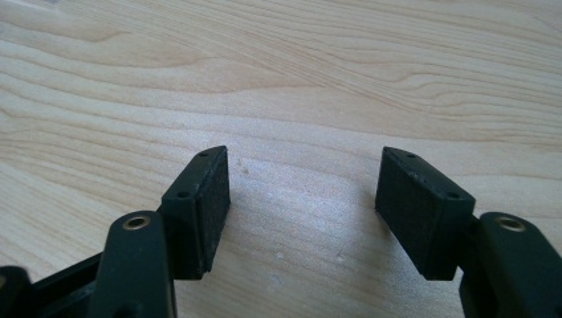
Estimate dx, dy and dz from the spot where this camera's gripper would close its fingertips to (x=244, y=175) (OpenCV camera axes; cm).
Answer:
(-2.3, 0.0, 0.3)

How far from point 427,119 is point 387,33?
58 mm

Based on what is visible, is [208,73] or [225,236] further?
[208,73]

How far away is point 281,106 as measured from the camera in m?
0.132

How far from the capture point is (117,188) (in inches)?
4.41

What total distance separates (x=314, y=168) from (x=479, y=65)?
4.13 inches

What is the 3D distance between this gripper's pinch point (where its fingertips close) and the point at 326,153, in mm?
16

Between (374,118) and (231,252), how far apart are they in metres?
0.083

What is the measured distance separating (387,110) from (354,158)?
0.100 ft

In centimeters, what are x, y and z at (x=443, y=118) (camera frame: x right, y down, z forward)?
(7.3, -1.8, 12.9)

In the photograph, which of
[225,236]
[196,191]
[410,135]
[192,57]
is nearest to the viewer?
[196,191]

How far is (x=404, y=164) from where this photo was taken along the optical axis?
8.2 centimetres

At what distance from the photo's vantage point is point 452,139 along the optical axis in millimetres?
124

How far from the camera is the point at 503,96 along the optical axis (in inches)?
5.33

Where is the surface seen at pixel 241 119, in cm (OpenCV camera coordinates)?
(-1.7, -1.7, 12.8)

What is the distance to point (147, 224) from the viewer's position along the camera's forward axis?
0.205 ft

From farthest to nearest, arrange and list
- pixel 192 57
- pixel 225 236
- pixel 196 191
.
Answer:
1. pixel 192 57
2. pixel 225 236
3. pixel 196 191

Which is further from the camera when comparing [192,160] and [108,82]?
[108,82]

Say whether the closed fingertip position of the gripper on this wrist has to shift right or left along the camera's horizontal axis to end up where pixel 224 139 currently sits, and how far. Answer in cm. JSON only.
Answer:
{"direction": "left", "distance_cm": 3.3}

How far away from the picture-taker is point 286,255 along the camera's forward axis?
0.331ft

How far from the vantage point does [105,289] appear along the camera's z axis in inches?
1.87

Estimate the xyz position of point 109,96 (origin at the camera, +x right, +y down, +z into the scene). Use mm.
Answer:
(-80, -29, 134)

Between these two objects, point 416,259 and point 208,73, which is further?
point 208,73

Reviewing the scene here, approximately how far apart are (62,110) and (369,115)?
13.9 centimetres

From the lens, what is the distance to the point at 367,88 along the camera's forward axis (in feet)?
0.450

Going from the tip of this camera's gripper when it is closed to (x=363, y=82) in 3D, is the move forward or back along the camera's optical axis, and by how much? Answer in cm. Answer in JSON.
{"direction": "forward", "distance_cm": 2.6}

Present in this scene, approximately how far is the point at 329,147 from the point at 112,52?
0.122 m
